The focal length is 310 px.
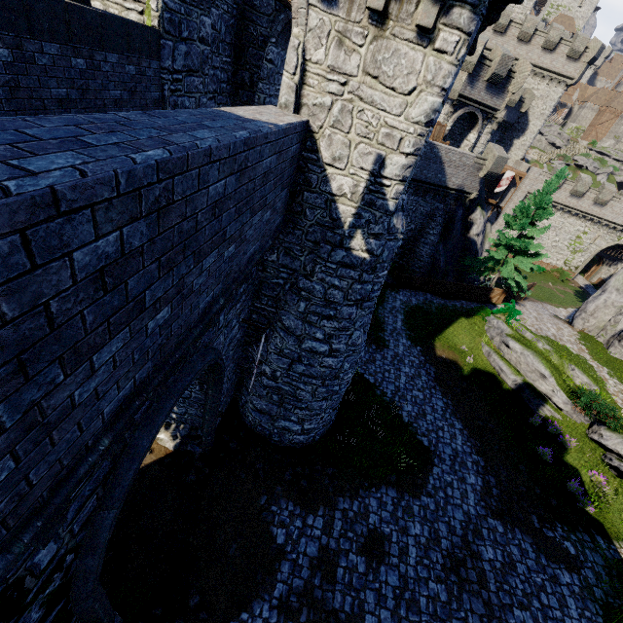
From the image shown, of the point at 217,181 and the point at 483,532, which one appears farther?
the point at 483,532

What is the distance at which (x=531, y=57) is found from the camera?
36.7 metres

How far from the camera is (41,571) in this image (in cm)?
380

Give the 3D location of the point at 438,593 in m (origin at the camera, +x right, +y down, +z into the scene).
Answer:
(4.11, 9.12, 10.09)

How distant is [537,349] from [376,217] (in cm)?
1706

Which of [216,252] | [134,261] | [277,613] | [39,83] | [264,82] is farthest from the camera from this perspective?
[264,82]

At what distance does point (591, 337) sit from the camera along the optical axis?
2323 cm

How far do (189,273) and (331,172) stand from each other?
215 inches

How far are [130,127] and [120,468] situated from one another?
15.5ft

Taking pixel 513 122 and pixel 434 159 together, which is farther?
pixel 513 122

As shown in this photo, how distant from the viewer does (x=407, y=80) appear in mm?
6559

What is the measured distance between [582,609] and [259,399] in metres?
13.1

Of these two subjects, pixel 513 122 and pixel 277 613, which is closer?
pixel 277 613

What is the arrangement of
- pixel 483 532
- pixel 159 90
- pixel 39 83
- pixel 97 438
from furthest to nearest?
pixel 483 532 > pixel 159 90 > pixel 39 83 > pixel 97 438

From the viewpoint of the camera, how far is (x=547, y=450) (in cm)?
1564

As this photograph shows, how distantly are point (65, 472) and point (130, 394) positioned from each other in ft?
2.81

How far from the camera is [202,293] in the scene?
4449 mm

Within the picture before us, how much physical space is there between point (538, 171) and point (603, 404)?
33.2 m

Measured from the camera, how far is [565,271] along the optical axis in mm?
42344

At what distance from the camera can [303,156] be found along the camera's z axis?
7.77m

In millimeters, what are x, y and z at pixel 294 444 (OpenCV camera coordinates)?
(-693, 5402, 12664)

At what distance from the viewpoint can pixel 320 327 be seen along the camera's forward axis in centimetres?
993

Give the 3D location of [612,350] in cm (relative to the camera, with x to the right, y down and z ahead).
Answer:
(2087, 273, 2158)
